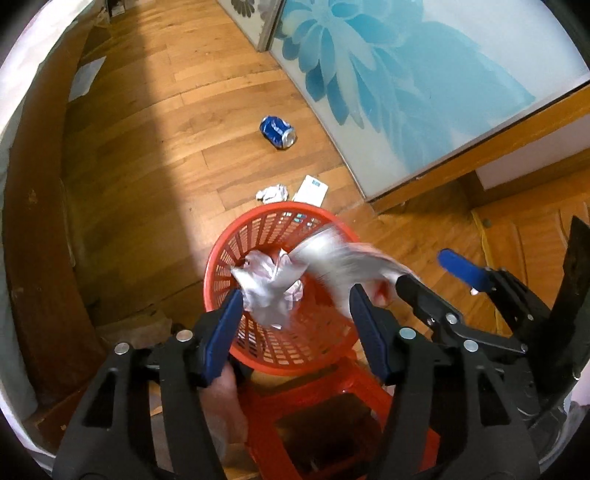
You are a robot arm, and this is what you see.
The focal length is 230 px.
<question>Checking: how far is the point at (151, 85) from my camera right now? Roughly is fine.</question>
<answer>roughly 21 inches</answer>
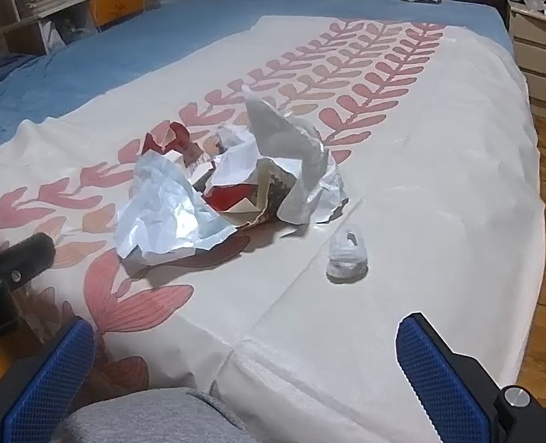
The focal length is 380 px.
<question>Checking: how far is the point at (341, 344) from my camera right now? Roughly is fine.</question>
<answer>roughly 10 inches</answer>
